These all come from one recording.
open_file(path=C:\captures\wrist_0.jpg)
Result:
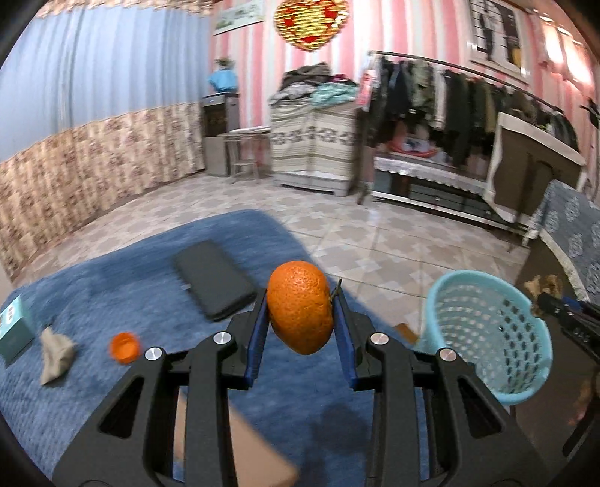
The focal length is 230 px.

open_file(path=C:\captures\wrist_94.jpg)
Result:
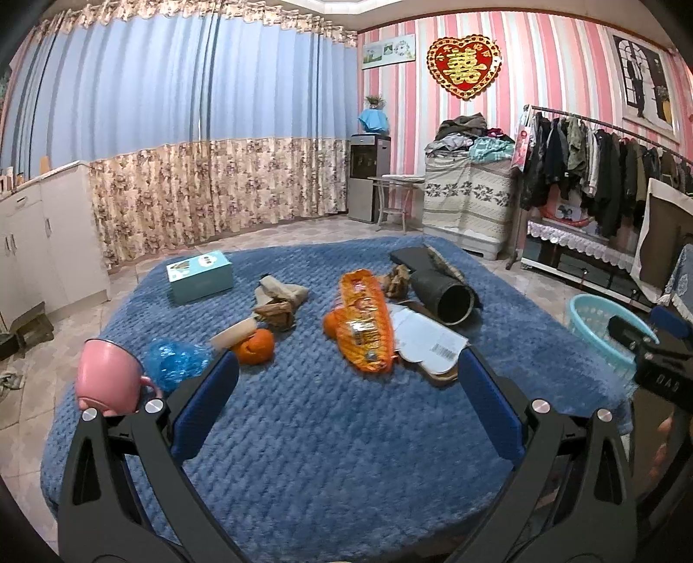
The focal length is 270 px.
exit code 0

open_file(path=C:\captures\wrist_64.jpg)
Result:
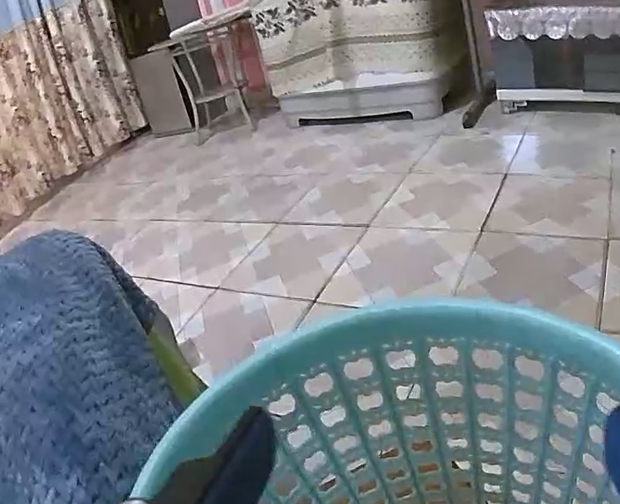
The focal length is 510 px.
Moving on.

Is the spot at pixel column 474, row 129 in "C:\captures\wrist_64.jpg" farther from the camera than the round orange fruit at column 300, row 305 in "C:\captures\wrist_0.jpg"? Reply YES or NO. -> YES
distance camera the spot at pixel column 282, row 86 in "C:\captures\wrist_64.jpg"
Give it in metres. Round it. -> ~2.1 m
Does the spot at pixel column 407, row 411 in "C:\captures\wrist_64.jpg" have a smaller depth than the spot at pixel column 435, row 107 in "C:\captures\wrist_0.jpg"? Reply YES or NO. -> YES
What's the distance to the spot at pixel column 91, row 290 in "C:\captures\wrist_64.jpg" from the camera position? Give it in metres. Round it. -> ~0.5 m
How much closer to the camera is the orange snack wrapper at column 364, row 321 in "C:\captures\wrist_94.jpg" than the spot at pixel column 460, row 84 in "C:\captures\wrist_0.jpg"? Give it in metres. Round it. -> 0.8 m
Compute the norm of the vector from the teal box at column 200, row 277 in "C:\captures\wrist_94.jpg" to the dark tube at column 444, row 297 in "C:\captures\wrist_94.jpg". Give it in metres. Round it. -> ~0.4 m
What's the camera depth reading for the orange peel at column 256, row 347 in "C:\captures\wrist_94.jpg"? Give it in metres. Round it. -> ~0.3 m
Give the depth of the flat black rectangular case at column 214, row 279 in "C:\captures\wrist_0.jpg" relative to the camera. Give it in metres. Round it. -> ~0.3 m
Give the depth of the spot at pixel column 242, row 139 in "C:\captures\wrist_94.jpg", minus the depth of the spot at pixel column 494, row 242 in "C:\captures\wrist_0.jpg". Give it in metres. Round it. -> 0.8 m
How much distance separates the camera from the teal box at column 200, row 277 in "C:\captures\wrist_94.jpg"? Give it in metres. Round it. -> ~0.4 m
